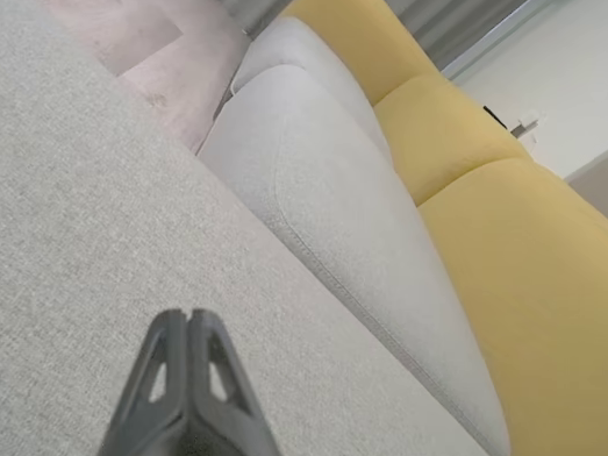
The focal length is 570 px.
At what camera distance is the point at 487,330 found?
117.0 centimetres

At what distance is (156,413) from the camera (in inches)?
2.90

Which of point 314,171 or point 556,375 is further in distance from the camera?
point 556,375

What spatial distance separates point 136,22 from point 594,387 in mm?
1631

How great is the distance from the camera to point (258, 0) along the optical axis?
3.512m

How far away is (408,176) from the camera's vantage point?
1952 mm

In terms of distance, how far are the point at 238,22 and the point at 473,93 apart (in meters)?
1.423

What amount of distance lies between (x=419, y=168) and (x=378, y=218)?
1.057 meters

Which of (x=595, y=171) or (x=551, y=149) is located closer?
(x=595, y=171)

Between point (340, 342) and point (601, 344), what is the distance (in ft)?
2.414

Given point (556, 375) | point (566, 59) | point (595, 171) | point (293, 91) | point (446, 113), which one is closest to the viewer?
point (556, 375)

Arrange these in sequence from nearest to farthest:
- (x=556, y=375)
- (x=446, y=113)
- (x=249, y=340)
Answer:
(x=249, y=340) → (x=556, y=375) → (x=446, y=113)

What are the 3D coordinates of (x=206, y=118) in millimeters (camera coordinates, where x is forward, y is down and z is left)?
(1811, -348, 310)

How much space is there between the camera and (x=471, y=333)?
1094mm

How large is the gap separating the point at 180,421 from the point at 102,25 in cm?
171.9

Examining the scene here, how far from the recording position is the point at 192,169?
0.406 meters

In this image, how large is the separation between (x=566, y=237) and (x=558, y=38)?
76.47 inches

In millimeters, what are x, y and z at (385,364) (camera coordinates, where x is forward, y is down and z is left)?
(458, 107, -62)

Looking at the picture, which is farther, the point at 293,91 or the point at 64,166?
the point at 293,91

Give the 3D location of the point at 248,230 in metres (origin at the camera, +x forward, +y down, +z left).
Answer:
(0.415, 0.002, 0.041)

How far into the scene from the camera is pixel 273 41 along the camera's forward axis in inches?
83.95

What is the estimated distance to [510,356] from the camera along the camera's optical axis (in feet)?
3.538

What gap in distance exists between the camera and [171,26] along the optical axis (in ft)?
7.232
